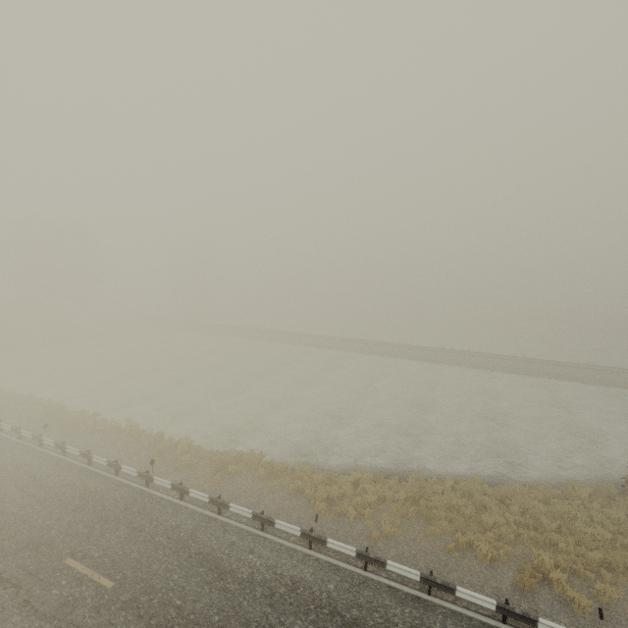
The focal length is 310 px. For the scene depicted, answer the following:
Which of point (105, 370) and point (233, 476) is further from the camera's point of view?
point (105, 370)

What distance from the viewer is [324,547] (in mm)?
11484

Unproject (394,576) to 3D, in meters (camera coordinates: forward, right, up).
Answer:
(10.41, 2.68, -8.70)

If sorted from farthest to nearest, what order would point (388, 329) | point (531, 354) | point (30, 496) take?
point (388, 329), point (531, 354), point (30, 496)

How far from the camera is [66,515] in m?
12.3

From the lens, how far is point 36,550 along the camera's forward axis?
35.3 ft

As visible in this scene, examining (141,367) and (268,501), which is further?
(141,367)

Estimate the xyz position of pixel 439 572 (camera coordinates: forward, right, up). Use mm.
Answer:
(10609, 4227, -8736)

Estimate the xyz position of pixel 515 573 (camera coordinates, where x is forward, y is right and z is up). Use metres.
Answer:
(10.64, 6.83, -8.80)

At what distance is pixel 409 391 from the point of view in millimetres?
28500

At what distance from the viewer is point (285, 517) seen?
42.1ft

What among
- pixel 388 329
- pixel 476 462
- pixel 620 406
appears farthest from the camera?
pixel 388 329

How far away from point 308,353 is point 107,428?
2546 cm

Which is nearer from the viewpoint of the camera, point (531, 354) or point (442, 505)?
point (442, 505)

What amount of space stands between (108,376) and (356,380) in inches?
960

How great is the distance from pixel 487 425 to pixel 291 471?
1461 cm
